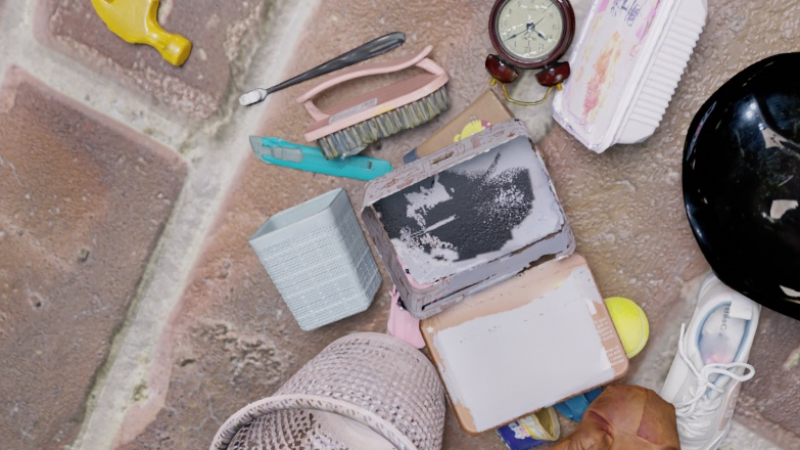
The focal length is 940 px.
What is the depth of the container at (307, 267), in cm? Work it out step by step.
Edge pixels: (293, 205), (341, 320)
Actual size parallel to the image plane ~ 12.5 cm
Size in the image = sqrt((341 - 293)**2 + (320 - 205)**2) = 125 px
Depth = focal length * actual size / size in the image = 940 * 12.5 / 125 = 94.0 cm
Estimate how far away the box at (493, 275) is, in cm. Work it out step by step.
Edge pixels: (439, 149), (551, 406)
Actual size parallel to the image plane ~ 26.8 cm
Size in the image = sqrt((551 - 439)**2 + (406 - 149)**2) = 280 px
Depth = focal length * actual size / size in the image = 940 * 26.8 / 280 = 90.0 cm
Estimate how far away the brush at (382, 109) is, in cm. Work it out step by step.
Edge pixels: (304, 137), (446, 71)
Actual size parallel to the image plane ~ 15.0 cm
Size in the image = sqrt((446 - 304)**2 + (137 - 71)**2) = 157 px
Depth = focal length * actual size / size in the image = 940 * 15.0 / 157 = 89.8 cm
